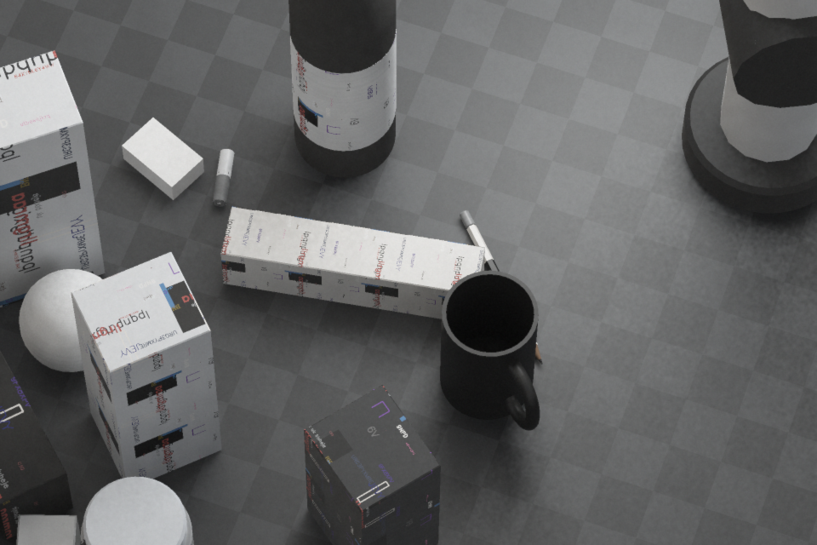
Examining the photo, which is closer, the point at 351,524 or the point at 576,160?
the point at 351,524

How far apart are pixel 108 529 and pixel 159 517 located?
0.04 meters

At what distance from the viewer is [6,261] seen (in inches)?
102.01

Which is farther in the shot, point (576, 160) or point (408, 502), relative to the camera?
point (576, 160)

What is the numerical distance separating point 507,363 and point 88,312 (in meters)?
0.30

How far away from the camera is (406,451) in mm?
2450

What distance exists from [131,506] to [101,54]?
0.44 metres

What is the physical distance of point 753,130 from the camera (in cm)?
263.6

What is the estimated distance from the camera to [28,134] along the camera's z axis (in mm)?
2462

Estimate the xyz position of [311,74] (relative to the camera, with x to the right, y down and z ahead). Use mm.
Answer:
(-69, -141, 2583)

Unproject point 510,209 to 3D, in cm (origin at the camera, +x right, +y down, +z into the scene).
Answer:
(7.5, -4.7, 268.8)

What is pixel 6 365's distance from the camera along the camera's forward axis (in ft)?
8.39

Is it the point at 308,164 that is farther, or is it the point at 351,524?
the point at 308,164

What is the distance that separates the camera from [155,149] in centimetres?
268.7

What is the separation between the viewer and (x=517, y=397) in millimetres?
2590

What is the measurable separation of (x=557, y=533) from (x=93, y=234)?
395 mm

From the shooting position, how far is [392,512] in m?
2.46
